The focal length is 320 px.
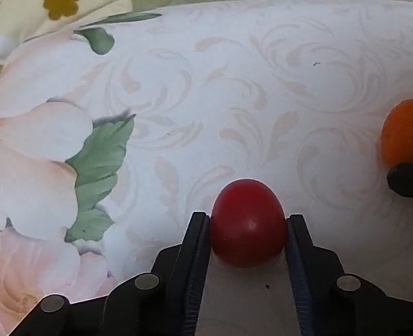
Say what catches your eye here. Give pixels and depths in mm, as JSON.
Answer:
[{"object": "red round fruit", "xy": [247, 222], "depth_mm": 109}, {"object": "white patterned bedsheet", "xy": [250, 84], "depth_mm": 163}]

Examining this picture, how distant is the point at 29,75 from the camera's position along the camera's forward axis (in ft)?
0.59

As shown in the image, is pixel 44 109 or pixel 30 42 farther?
pixel 30 42

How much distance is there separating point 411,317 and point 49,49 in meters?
0.23

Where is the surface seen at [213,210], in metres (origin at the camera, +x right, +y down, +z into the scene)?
(0.003, 0.016, 0.120)

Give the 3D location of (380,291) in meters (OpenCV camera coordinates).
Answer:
(0.044, 0.033, 0.070)

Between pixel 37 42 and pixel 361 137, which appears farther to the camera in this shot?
pixel 37 42

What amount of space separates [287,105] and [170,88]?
0.06 meters

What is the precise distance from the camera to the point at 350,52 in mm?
167

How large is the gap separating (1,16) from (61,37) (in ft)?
1.34

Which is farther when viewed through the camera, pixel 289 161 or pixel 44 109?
pixel 44 109

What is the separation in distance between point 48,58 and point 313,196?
0.18 meters

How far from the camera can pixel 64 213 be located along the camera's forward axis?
14.4 cm

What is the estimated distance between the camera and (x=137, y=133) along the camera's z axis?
6.21 inches

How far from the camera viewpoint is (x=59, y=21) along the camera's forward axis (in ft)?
1.47

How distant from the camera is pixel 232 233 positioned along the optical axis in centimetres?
10.9

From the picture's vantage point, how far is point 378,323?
59mm

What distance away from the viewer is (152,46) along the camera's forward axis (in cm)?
17.9
